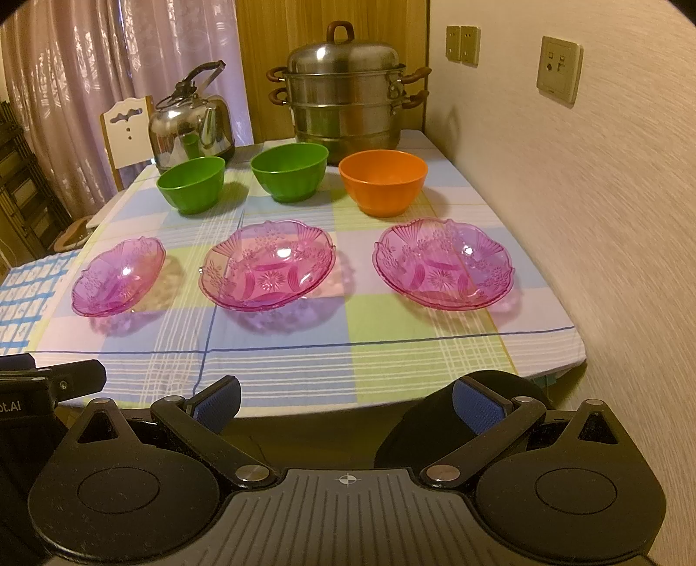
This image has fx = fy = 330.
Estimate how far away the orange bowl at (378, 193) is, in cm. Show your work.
Real size: about 12.6 cm
Edge pixels: (343, 183), (423, 183)
Size in pixels = 423 - 343 = 80 px
Depth = focal length * real size / size in pixels = 330 * 12.6 / 80 = 52.0 cm
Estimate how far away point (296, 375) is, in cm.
34.1
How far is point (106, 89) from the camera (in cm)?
114.7
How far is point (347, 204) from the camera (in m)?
0.58
